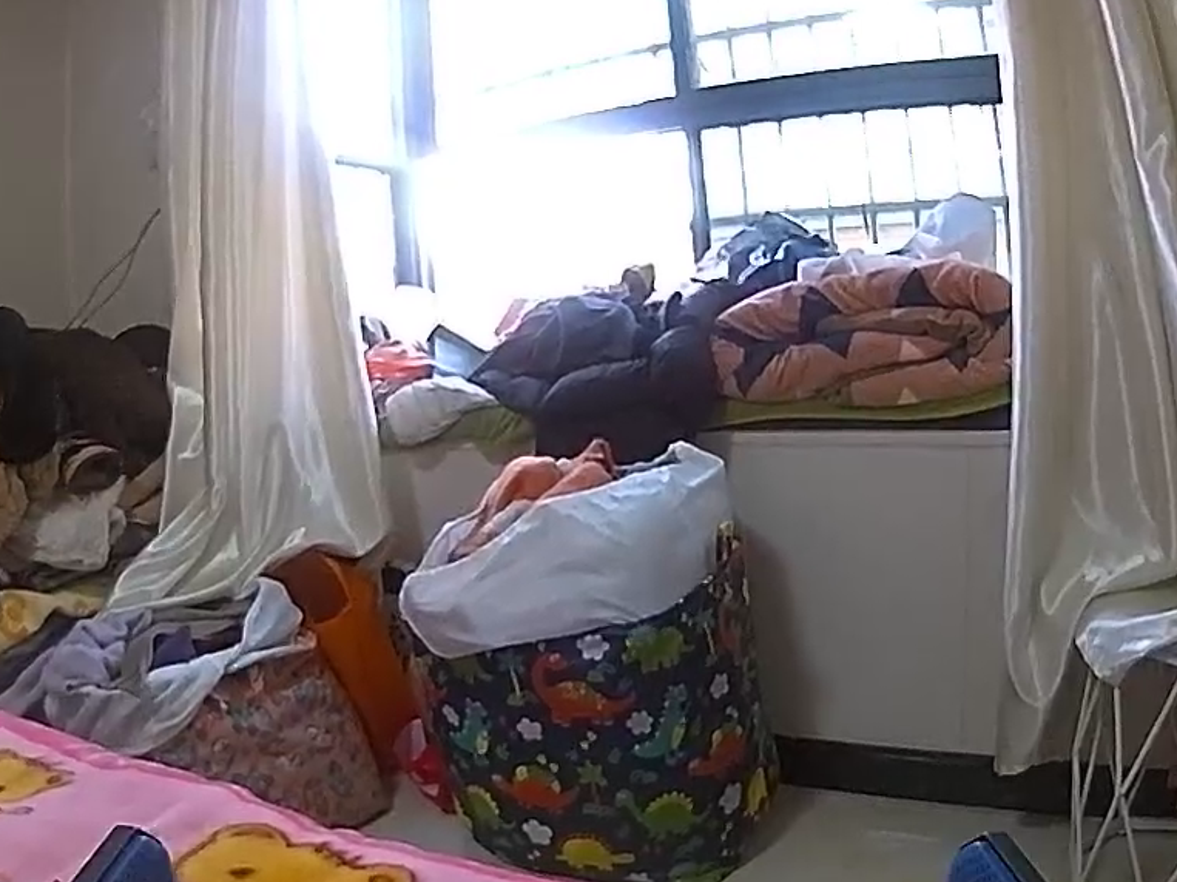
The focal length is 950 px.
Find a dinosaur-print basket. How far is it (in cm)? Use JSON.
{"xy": [616, 753], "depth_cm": 131.2}
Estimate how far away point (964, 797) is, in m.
1.50
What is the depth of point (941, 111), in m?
1.92
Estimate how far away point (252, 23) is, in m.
1.71
